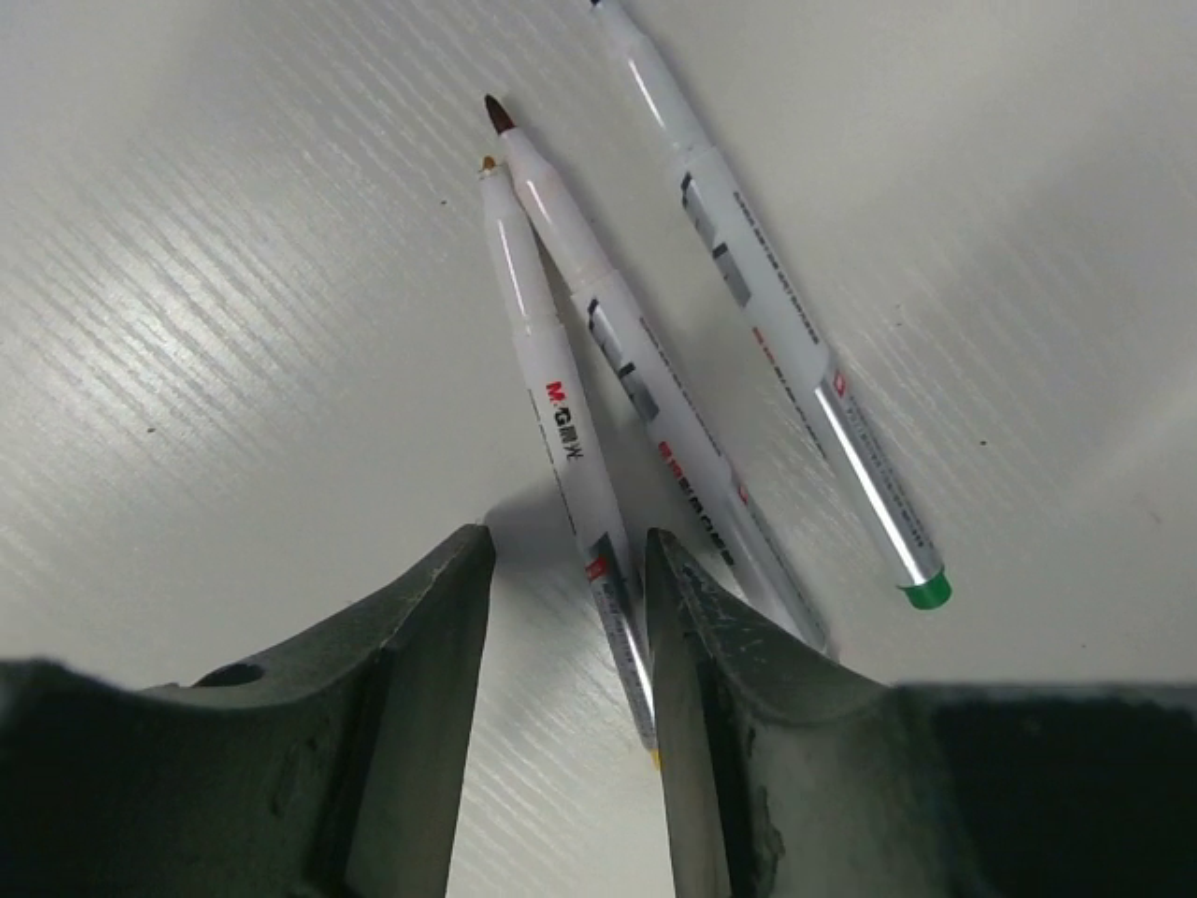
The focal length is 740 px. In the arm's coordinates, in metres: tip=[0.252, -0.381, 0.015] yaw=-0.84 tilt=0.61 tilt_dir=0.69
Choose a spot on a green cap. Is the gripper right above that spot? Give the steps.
Green cap: pixel (932, 593)
Spot straight below the gripper: (602, 546)
Gap right in the picture: about 0.066 m
Gap up in the picture: about -0.008 m
Picture right, in the arm's axes = (cos(yaw), sin(yaw)) = (cos(-0.84), sin(-0.84)) = (0.667, -0.745)
Picture up, in the arm's axes = (-sin(yaw), cos(yaw)) = (0.745, 0.667)
Move = gap right * picture right + gap up * picture up = 0.066 * (0.667, -0.745) + (-0.008) * (0.745, 0.667) = (0.038, -0.055) m
New position = tip + move = (0.252, -0.381) + (0.038, -0.055) = (0.290, -0.436) m
Length of the move = sqrt(0.038^2 + (-0.055)^2) = 0.067 m
Lined up (within 0.02 m)? 0.067 >= 0.02, so no
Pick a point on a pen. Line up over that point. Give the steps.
Pen: pixel (704, 186)
Spot straight below the gripper: (602, 546)
Gap right in the picture: about 0.017 m
Gap up in the picture: about 0.069 m
Picture right, in the arm's axes = (cos(yaw), sin(yaw)) = (cos(-0.84), sin(-0.84)) = (0.667, -0.745)
Picture up, in the arm's axes = (-sin(yaw), cos(yaw)) = (0.745, 0.667)
Move = gap right * picture right + gap up * picture up = 0.017 * (0.667, -0.745) + 0.069 * (0.745, 0.667) = (0.063, 0.033) m
New position = tip + move = (0.252, -0.381) + (0.063, 0.033) = (0.315, -0.348) m
Length of the move = sqrt(0.063^2 + 0.033^2) = 0.071 m
Already lined up (within 0.02 m)? 0.071 >= 0.02, so no
